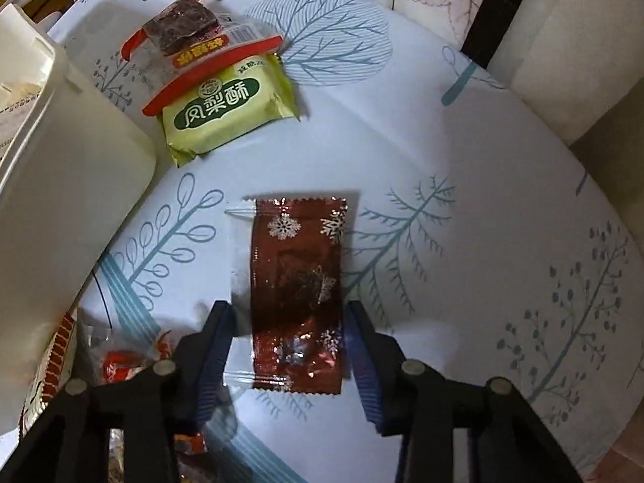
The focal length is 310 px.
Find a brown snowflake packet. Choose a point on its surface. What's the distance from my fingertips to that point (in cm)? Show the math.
Where the fingertips would meet: pixel (290, 312), depth ≈ 12.9 cm
Brown snowflake packet: pixel (296, 296), depth ≈ 12.4 cm
Forward = object depth - fingertip depth = 12.4 - 12.9 = -0.5 cm
Right of the fingertips ≈ 0.2 cm
Down from the fingertips ≈ -0.8 cm
Straight-line distance = sqrt(forward^2 + right^2 + down^2) = sqrt((-0.5)^2 + 0.2^2 + (-0.8)^2) = 1.0 cm
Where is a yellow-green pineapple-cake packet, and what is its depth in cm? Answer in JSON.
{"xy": [251, 94], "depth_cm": 13.4}
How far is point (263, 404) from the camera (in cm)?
12.7
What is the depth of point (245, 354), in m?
0.127
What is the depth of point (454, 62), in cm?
13.7
